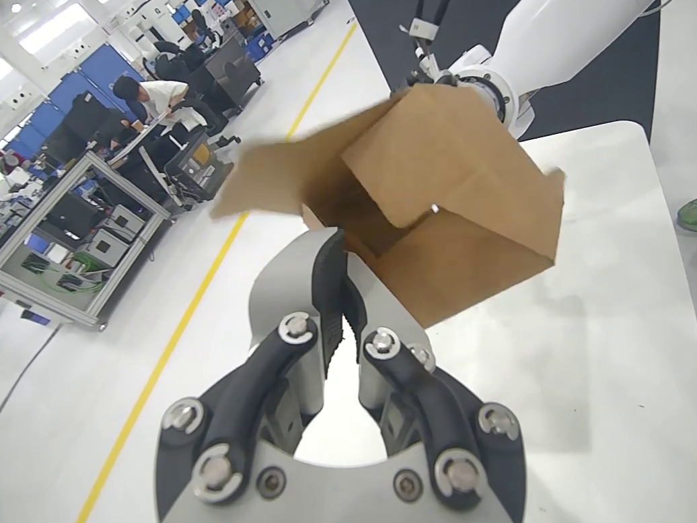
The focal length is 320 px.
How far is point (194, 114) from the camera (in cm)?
308.4
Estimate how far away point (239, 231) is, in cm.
230.5
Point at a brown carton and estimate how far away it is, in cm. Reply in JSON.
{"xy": [372, 174], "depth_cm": 12.3}
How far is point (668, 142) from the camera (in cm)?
108.0
